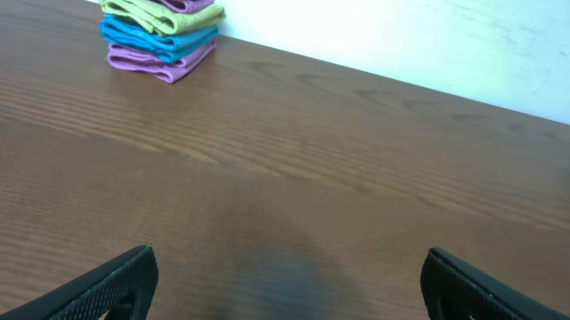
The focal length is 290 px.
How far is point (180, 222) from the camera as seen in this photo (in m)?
0.256

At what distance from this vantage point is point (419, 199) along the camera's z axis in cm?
35.5

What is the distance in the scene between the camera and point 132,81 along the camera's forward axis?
1.274ft

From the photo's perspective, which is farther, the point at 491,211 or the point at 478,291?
the point at 491,211

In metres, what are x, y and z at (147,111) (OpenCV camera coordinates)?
(-0.171, -0.060, 0.351)

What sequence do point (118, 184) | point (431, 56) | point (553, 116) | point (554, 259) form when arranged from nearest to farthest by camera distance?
point (118, 184), point (554, 259), point (431, 56), point (553, 116)

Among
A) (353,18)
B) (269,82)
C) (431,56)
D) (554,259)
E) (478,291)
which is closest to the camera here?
(478,291)

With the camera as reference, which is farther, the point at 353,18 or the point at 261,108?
the point at 353,18

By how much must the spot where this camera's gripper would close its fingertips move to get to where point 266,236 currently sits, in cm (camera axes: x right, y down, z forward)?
(-1.8, 3.6, 17.1)

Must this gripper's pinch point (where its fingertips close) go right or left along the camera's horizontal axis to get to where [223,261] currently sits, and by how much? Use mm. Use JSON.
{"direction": "left", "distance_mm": 52}

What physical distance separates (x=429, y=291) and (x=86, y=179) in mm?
289

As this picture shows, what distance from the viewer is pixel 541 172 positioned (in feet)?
1.563

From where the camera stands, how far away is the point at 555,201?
423 millimetres

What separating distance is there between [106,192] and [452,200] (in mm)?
392

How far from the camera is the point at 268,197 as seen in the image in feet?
0.982

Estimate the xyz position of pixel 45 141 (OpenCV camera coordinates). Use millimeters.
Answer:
(-240, -19, 284)

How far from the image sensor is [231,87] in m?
0.434

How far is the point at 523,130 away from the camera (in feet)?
1.916

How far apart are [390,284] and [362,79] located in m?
0.417

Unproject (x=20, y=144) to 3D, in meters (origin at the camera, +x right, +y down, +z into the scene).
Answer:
(-0.256, -0.015, 0.275)

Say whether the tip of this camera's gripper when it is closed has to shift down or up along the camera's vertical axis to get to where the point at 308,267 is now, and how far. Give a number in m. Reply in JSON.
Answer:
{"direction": "down", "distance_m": 0.060}

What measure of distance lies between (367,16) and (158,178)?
0.490 meters

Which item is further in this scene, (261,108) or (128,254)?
(261,108)

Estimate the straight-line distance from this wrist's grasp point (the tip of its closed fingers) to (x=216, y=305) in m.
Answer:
0.149

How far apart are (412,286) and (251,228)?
0.518 feet

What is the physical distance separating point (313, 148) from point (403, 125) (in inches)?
7.53

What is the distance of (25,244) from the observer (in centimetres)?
21.3
